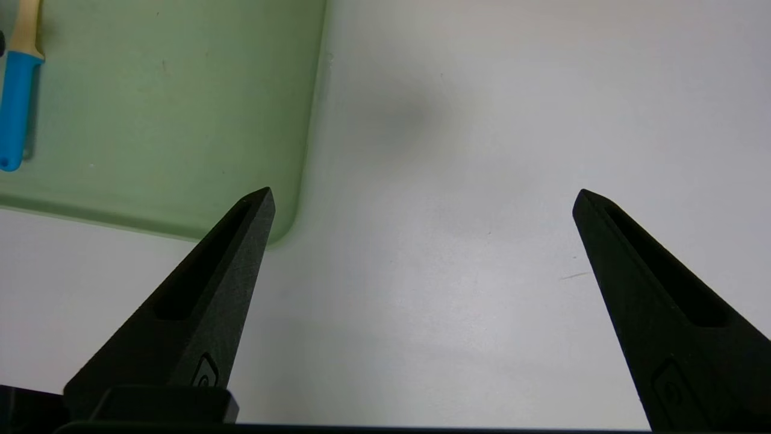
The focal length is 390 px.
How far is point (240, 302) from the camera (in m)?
0.093
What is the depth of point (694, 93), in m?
0.263
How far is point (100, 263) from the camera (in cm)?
28.5
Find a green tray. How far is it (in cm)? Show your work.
Location: (170, 115)
Edge pixels: (35, 89), (308, 126)
Apparent size = √((308 - 35)² + (126 - 89)²) = 275 px
True size ≈ 18.9 cm
Depth = focal length × true size / apparent size = 390 × 18.9 / 275 = 26.8 cm
